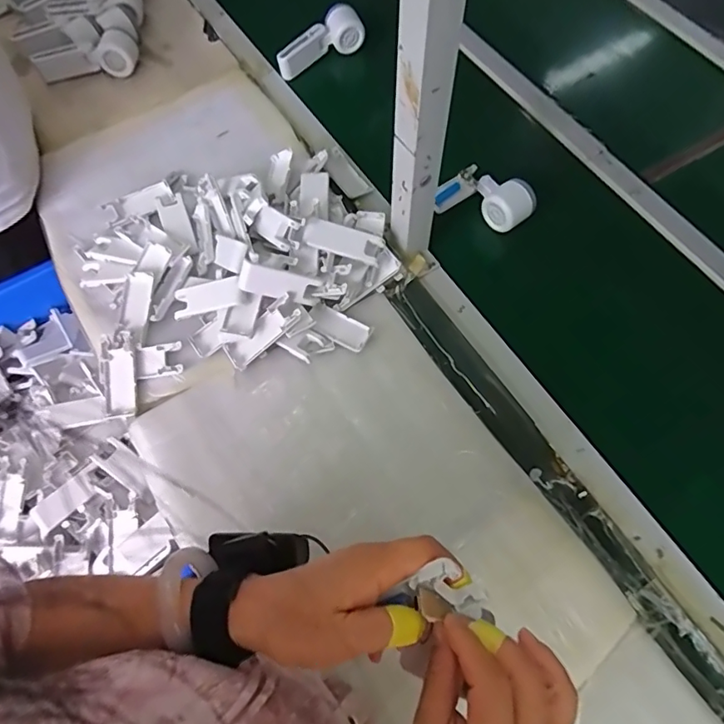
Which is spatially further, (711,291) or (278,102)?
(278,102)

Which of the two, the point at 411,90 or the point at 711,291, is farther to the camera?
the point at 711,291

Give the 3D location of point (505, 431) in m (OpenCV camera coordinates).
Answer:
(0.172, 0.083, 0.596)

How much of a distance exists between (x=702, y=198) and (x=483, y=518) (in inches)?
24.99

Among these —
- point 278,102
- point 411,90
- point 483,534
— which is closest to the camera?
point 411,90

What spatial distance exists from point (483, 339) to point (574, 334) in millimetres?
289

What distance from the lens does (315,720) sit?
1.008ft

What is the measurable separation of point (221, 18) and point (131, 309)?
0.613 meters

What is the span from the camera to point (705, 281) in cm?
75.8

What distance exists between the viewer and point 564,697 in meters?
0.288

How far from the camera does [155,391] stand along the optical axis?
61.7 centimetres

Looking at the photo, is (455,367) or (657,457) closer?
(455,367)

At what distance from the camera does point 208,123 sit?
2.619 feet

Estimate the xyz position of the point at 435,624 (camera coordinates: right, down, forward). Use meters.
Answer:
(0.043, 0.154, 0.292)

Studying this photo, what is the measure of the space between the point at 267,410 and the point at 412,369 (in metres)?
0.184

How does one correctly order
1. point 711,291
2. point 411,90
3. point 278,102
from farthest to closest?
point 278,102 → point 711,291 → point 411,90

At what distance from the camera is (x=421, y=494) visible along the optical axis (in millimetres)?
568

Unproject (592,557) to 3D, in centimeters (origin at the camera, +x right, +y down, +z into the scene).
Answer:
(24.5, 20.8, 52.9)

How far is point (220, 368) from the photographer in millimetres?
624

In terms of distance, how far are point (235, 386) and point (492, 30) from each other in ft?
3.790

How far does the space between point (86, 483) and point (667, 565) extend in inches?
27.10

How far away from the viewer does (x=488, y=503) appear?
551mm

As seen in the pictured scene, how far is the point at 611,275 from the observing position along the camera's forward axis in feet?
2.675
